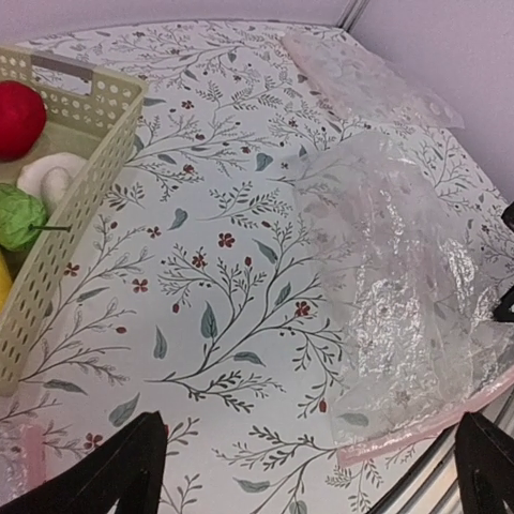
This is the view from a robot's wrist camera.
What's the fingertip-to-target distance if the target is the basket at (92, 125), in cm?
37.0
